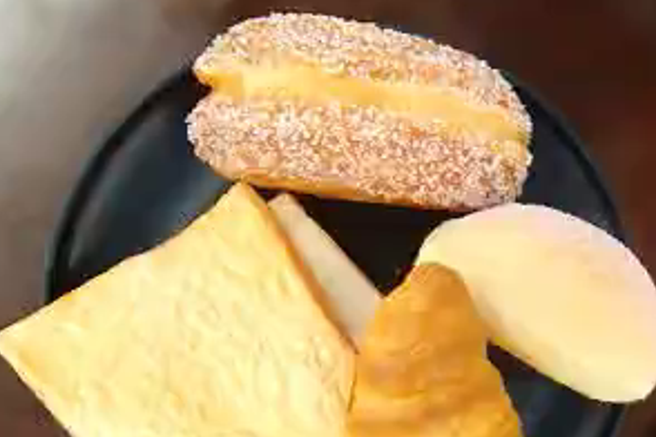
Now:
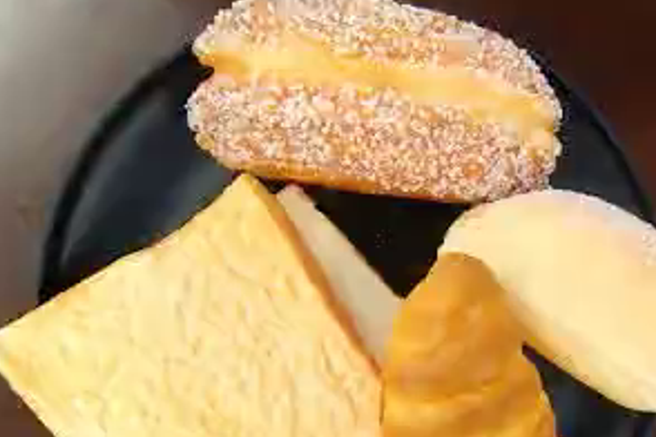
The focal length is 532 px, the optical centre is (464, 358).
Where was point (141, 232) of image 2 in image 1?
[144, 235]
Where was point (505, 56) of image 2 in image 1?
[478, 76]
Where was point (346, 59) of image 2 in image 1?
[333, 78]
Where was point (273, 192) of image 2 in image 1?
[266, 199]
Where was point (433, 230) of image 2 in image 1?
[417, 235]
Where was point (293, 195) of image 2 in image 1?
[285, 201]
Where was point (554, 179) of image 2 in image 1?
[526, 186]
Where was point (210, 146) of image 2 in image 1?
[209, 156]
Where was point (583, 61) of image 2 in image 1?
[555, 77]
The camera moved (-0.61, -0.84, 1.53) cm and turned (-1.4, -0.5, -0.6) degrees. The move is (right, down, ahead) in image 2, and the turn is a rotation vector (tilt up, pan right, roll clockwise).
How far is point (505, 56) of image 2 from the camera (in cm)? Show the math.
In image 1: (478, 76)
Lens distortion: small
Without the rotation = (478, 76) rotated by (1.4, 0.5, 0.6) degrees = (486, 59)
Disparity in x = 486 - 505 = -19 px
Pixels from centre = 486 - 464 = 22 px
Depth = (focal length * move right - pixels from centre * move ahead) / disparity = (532 * (-0.61) - 22 * 1.53) / (-19) = (-324.52 - 33.66) / (-19) = -358.18 / (-19) = 18.9 cm
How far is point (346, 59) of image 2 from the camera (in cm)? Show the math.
In image 1: (333, 78)
Lens distortion: small
Without the rotation = (333, 78) rotated by (1.4, 0.5, 0.6) degrees = (339, 60)
Disparity in x = 339 - 346 = -7 px, too small to triangulate
Estimated depth ≈ 17.3 cm
